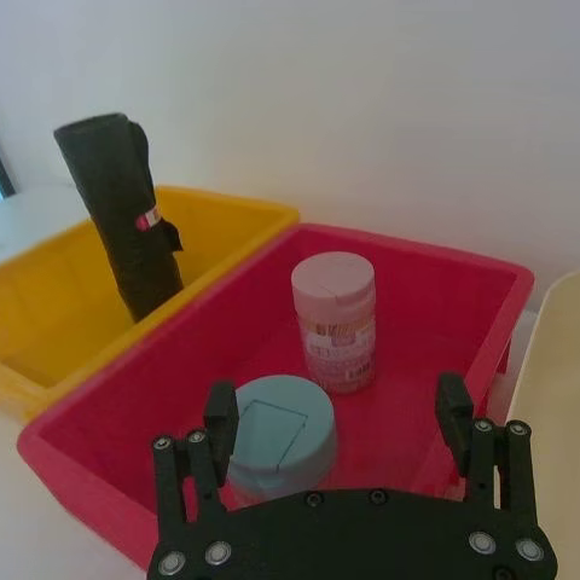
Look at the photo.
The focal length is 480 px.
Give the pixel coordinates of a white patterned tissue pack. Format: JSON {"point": null}
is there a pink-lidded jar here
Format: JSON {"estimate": true}
